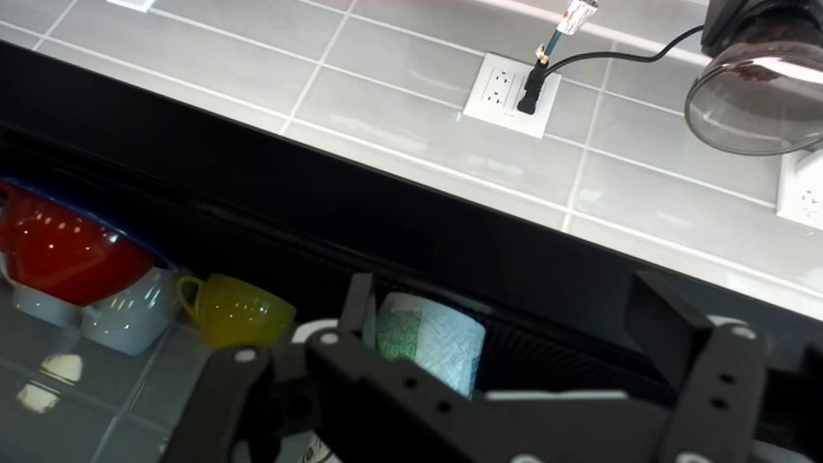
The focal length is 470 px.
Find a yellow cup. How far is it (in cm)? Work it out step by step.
Pixel: (241, 316)
Opposite edges: (177, 290), (279, 335)
Size in the image = sqrt((279 - 177)**2 + (335 - 290)**2) = 111 px
Physical size ~ 11.1 cm
Depth = focal length * physical size / size in the image = 470 * 11.1 / 111 = 47.0 cm
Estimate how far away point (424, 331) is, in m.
0.243
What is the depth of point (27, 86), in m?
0.266
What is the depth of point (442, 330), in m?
0.244
